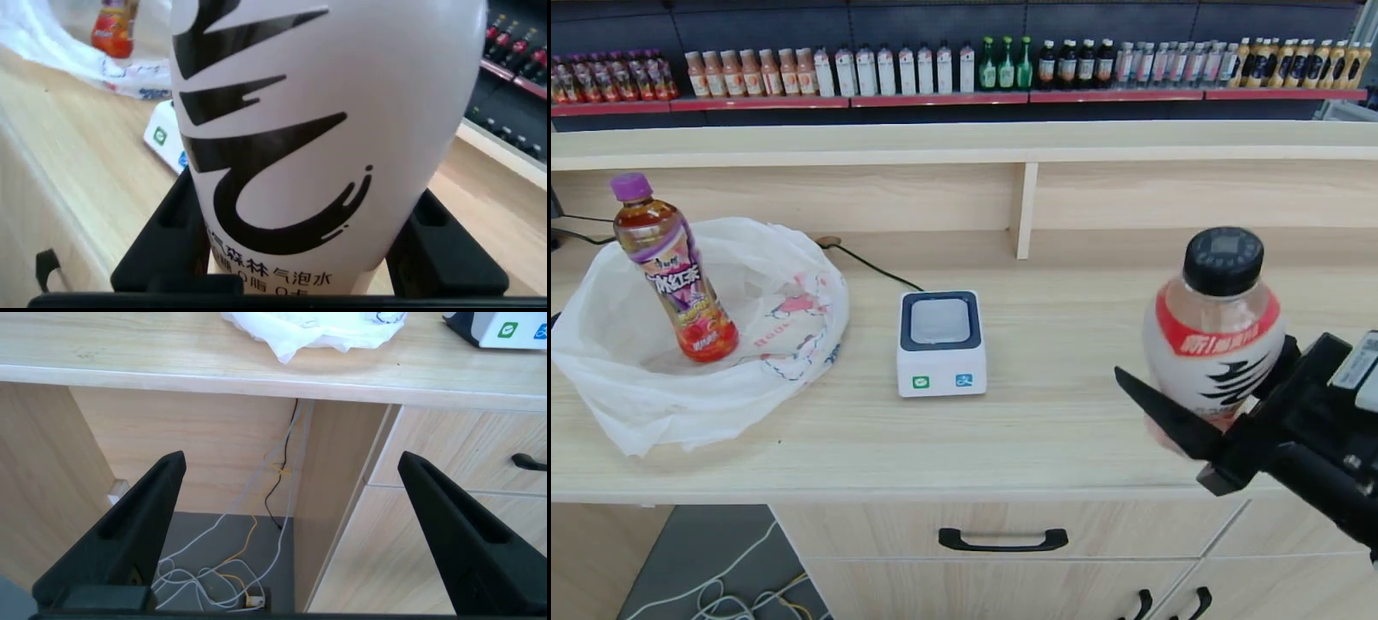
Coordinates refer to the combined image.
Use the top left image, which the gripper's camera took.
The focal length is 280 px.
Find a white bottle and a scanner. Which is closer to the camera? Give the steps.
White bottle: pixel (332, 146), depth ≈ 5.6 cm
Scanner: pixel (167, 140), depth ≈ 31.9 cm
Comparison: 5.6 < 31.9
Closer to the camera: white bottle
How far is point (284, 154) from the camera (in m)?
0.058
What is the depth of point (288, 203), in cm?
6.4
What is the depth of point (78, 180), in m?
0.264
